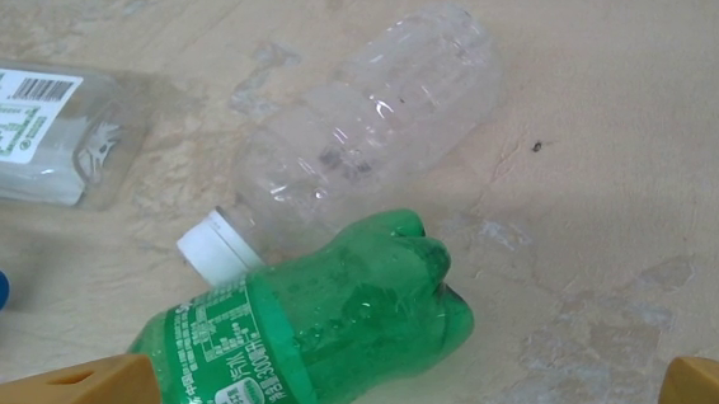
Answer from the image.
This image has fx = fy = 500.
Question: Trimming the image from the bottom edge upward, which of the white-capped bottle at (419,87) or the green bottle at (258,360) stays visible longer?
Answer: The white-capped bottle.

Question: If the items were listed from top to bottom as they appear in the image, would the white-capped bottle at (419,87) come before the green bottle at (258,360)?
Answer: Yes.

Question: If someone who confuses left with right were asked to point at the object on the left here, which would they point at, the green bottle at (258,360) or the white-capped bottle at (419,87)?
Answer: The white-capped bottle.

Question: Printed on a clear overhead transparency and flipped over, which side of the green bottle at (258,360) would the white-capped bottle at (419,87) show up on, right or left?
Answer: Left.

